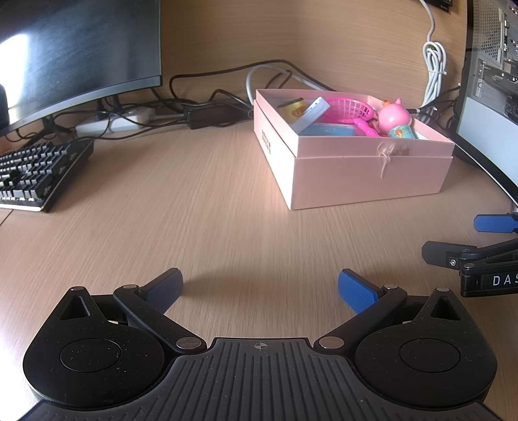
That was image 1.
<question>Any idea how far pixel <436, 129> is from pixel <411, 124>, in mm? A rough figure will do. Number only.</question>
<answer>244</answer>
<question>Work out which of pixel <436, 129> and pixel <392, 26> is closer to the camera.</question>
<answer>pixel <392, 26></answer>
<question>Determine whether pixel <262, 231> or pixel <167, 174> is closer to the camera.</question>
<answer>pixel <262, 231></answer>
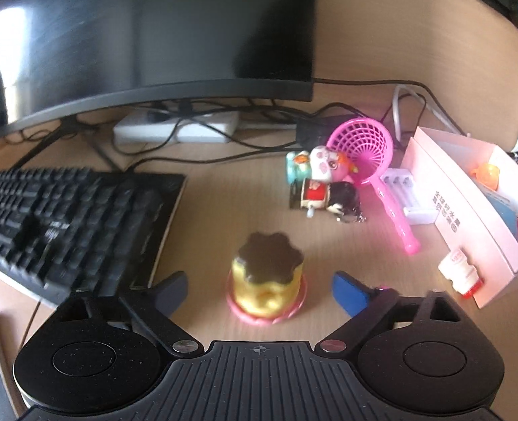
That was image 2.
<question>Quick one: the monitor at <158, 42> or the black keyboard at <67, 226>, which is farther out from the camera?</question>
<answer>monitor</answer>
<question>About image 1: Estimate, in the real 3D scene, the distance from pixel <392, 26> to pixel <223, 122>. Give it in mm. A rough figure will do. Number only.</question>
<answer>387</answer>
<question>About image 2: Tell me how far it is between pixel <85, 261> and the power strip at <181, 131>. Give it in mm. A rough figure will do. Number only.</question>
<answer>222</answer>
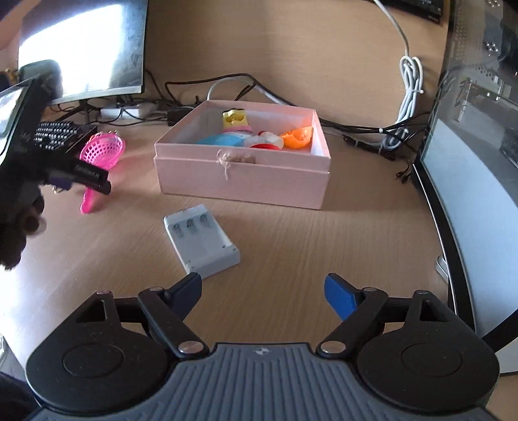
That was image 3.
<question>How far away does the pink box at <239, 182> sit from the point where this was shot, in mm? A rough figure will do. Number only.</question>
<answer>261</answer>
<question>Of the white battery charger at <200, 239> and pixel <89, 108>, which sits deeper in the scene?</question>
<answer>pixel <89, 108></answer>
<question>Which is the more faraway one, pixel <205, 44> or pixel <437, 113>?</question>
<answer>pixel <205, 44></answer>
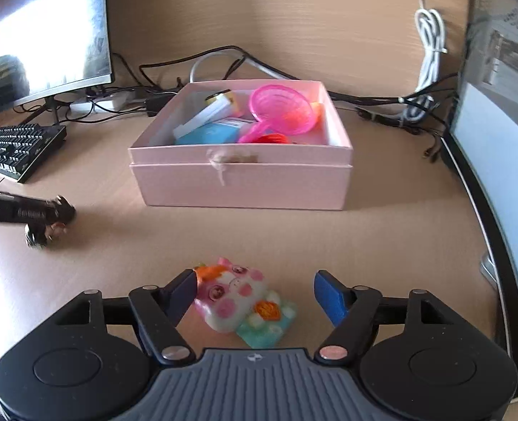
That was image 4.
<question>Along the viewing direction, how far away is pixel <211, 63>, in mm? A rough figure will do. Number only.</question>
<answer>430</answer>
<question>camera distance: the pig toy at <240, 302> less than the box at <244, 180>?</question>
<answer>Yep</answer>
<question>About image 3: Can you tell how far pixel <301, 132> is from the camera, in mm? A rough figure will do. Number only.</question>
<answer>394</answer>
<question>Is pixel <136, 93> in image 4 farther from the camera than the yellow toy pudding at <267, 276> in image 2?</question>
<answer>Yep</answer>
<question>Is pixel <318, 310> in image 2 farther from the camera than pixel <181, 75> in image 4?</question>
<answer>Nope</answer>
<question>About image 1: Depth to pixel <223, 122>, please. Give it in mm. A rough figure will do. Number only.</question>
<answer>386</answer>
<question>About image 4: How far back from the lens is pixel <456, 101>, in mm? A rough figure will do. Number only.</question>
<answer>278</answer>
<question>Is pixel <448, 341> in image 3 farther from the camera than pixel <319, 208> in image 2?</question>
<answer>Nope</answer>
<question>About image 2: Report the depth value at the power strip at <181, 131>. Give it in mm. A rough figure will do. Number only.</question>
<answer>311</answer>
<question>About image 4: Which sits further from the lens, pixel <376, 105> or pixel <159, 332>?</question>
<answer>pixel <376, 105></answer>
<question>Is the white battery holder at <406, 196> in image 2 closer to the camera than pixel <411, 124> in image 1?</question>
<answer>Yep</answer>
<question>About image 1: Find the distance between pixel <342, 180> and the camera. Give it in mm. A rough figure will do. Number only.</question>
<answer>200</answer>
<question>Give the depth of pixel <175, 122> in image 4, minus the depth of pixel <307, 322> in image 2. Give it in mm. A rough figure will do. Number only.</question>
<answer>155</answer>
